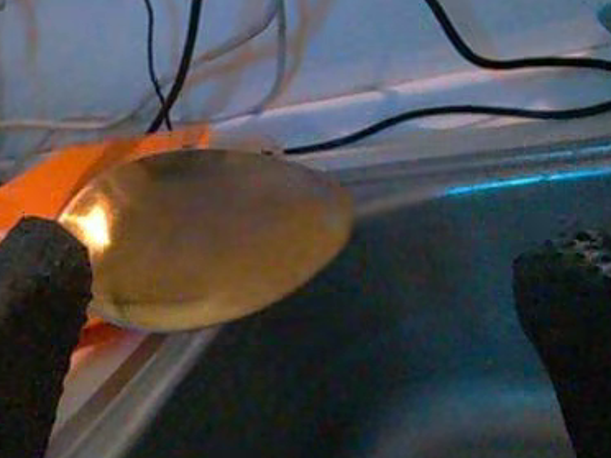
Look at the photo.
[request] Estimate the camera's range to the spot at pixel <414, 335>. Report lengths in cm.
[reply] 43.2 centimetres
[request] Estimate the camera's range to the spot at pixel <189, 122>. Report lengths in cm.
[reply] 57.5 centimetres
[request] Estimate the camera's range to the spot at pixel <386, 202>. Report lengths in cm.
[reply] 42.3 centimetres
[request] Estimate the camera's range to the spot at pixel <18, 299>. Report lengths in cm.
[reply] 7.3 centimetres
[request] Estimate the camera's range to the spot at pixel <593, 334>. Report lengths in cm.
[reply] 8.4 centimetres
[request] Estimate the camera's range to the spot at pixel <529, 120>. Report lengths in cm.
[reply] 45.8 centimetres
